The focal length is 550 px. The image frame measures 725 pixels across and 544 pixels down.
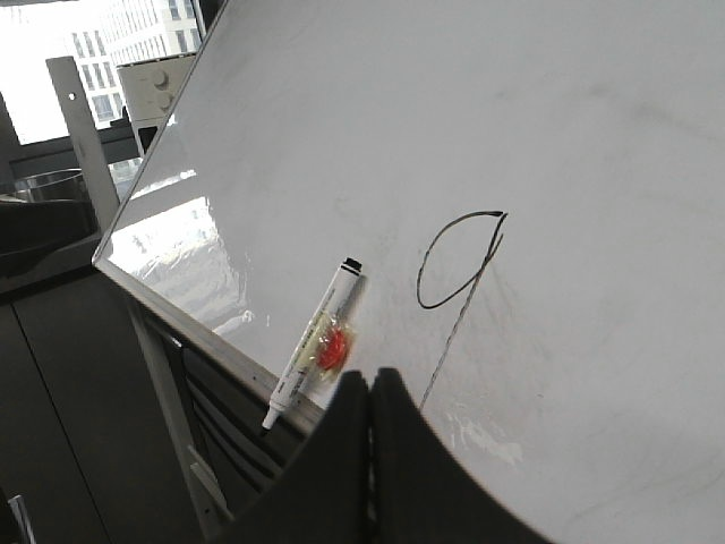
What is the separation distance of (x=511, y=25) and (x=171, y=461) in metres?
1.09

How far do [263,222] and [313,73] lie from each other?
172 millimetres

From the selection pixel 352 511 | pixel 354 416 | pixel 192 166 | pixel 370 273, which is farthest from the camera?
pixel 192 166

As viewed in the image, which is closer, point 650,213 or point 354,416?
point 354,416

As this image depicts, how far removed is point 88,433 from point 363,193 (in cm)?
89.4

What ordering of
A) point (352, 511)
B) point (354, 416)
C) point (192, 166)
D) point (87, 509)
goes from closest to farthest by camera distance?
point (352, 511) < point (354, 416) < point (192, 166) < point (87, 509)

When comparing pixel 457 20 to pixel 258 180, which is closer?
pixel 457 20

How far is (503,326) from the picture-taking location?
0.31 m

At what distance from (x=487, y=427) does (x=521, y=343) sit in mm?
48

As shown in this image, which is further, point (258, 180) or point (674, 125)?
point (258, 180)

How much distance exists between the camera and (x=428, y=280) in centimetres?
36.3

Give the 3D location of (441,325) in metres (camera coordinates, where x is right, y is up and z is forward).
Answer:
(0.046, -0.040, 0.341)

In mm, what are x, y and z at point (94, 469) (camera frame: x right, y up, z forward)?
(-528, -406, 1085)

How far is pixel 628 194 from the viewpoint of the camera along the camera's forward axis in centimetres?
29.3

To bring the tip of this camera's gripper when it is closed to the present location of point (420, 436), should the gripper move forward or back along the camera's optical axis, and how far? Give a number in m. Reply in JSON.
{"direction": "back", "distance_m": 0.032}

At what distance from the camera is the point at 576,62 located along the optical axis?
0.35 m

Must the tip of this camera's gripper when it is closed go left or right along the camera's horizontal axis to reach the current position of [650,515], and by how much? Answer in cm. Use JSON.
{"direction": "right", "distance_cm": 11.8}

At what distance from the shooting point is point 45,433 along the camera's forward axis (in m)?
1.02

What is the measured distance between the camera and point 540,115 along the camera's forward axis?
1.155ft

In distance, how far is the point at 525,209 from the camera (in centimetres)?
33.3

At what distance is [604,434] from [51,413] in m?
1.04

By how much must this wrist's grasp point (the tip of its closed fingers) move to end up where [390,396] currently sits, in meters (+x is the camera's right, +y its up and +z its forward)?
(0.003, 0.008, -0.019)

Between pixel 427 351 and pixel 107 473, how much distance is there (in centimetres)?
100.4

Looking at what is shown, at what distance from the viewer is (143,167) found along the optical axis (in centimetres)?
85.2

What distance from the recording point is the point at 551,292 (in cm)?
30.0

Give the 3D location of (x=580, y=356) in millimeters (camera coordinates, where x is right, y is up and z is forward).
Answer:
(106, -48, 277)

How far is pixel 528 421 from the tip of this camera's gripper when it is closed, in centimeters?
19.1
